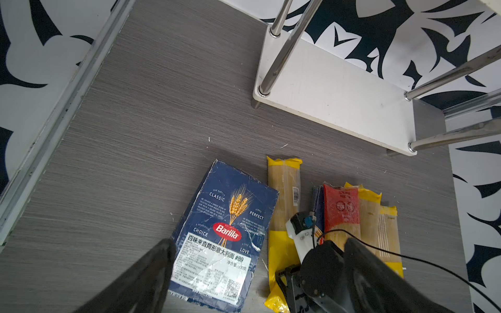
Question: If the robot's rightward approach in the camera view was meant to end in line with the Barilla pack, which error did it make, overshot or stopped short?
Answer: overshot

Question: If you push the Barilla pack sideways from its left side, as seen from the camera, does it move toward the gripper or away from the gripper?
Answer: toward the gripper

